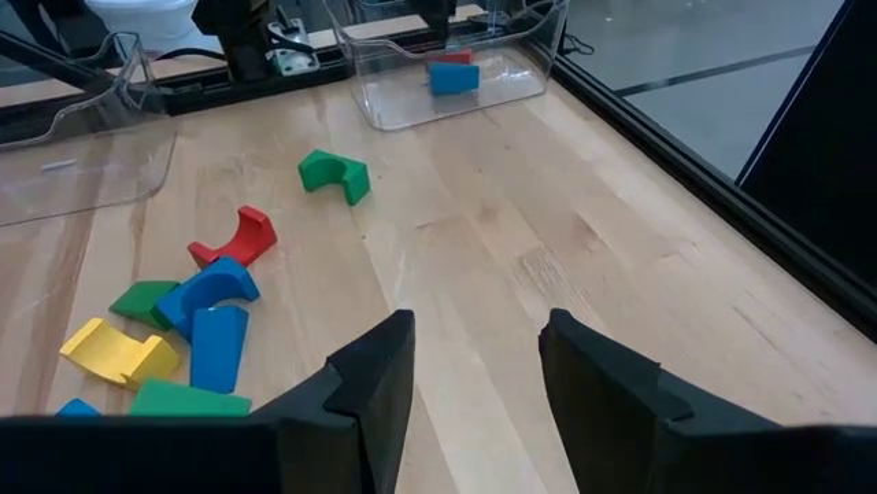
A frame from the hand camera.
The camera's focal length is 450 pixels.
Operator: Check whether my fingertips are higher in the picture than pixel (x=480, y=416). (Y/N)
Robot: Y.
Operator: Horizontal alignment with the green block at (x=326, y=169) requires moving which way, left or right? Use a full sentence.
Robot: To grasp the green block at (x=326, y=169), the jaws have to slide left.
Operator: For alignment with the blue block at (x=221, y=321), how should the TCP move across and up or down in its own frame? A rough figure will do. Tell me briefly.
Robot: Shift 16 cm left and 10 cm down.
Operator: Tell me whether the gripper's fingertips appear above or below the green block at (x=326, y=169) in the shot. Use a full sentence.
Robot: In the shot, the gripper's fingertips are below the green block at (x=326, y=169).
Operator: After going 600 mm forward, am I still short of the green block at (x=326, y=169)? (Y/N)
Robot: N.
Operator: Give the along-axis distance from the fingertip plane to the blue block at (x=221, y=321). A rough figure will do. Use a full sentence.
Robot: For the fingertips to be even with the blue block at (x=221, y=321), the arm must advance 18 cm.
